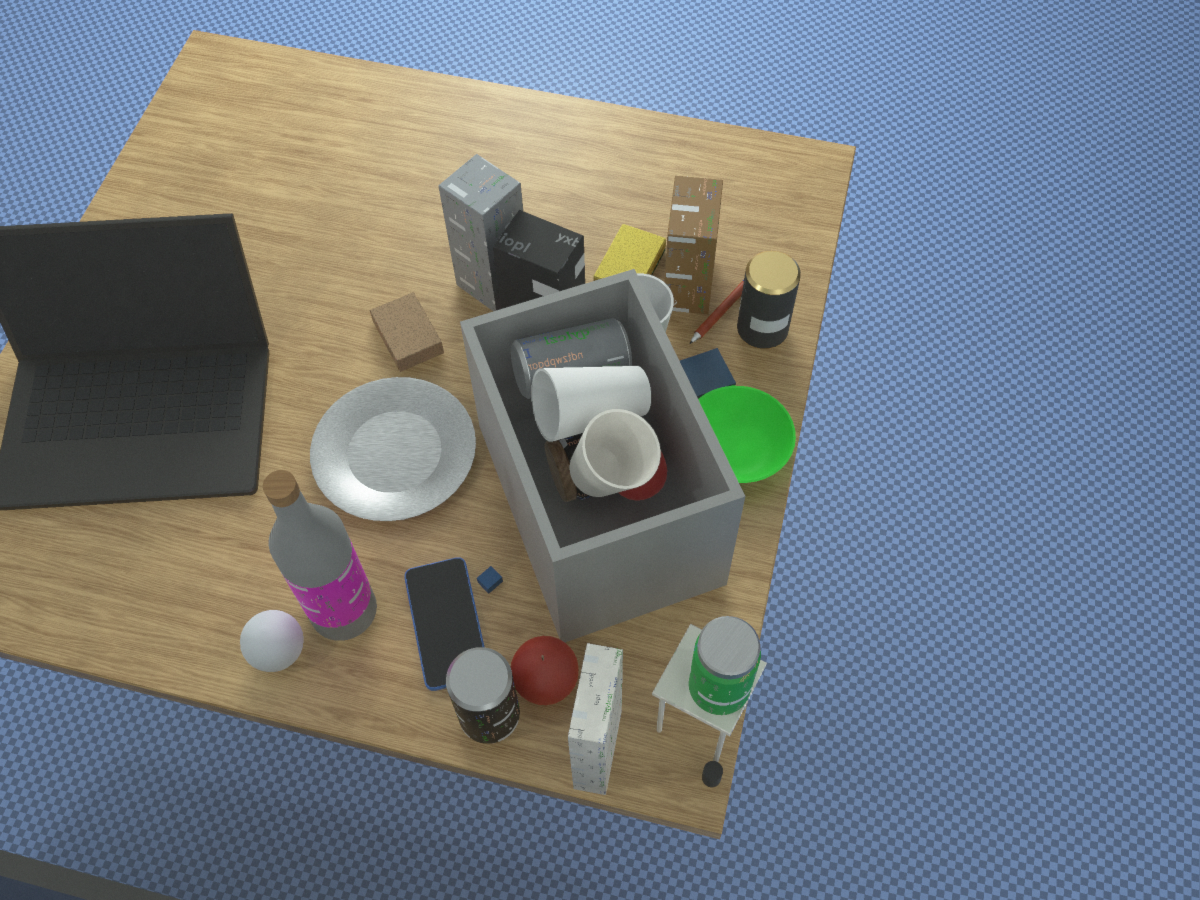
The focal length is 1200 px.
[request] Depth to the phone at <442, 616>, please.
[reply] Looks like 4.4 feet.
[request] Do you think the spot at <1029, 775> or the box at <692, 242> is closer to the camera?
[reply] The box at <692, 242> is closer to the camera.
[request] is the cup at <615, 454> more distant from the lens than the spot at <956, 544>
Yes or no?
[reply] no
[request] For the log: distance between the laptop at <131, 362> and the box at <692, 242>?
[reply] Around 2.4 feet, point to point.
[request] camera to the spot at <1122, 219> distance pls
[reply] About 8.1 feet from the camera.
